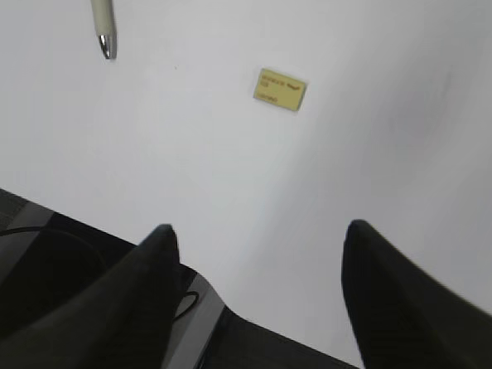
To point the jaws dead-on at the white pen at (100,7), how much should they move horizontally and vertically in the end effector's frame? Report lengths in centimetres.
It's 10.2 centimetres to the left and 5.8 centimetres up.
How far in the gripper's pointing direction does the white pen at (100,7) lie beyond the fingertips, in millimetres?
Around 192 millimetres forward.
